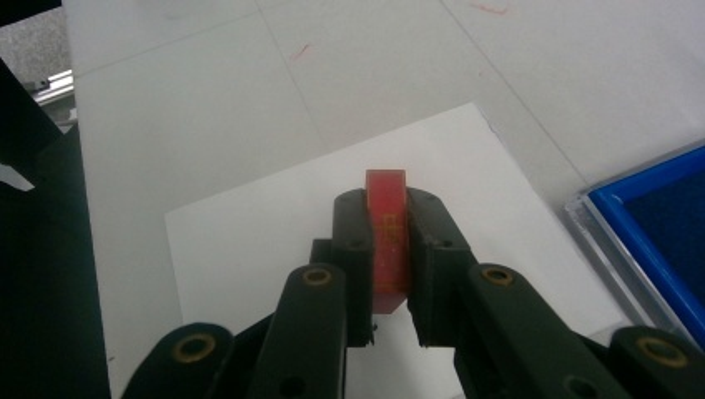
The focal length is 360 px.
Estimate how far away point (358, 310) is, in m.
0.078
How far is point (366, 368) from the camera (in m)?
0.127
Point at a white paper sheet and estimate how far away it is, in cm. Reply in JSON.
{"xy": [250, 241], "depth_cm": 14.9}
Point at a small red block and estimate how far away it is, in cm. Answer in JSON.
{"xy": [386, 228], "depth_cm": 9.4}
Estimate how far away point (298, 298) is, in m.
0.065
